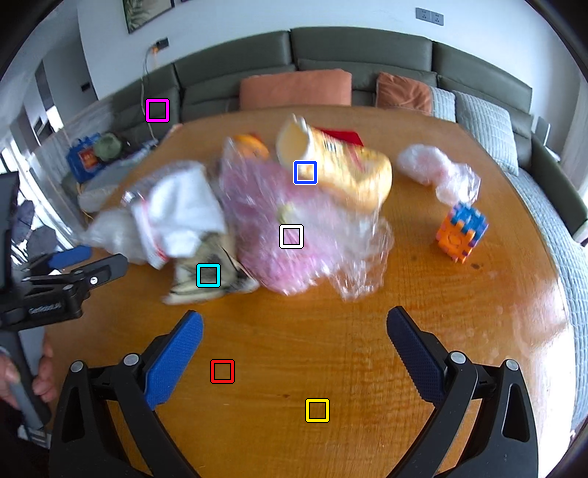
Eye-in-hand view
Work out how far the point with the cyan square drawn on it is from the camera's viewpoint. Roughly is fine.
16 cm

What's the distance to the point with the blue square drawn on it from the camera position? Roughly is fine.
12 cm

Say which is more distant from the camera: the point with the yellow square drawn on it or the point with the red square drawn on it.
the point with the red square drawn on it

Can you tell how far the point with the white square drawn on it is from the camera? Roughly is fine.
15 cm

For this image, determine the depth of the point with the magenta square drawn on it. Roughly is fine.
112 cm

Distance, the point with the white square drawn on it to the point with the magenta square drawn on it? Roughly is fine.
164 cm

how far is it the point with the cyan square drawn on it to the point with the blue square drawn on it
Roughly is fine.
10 cm

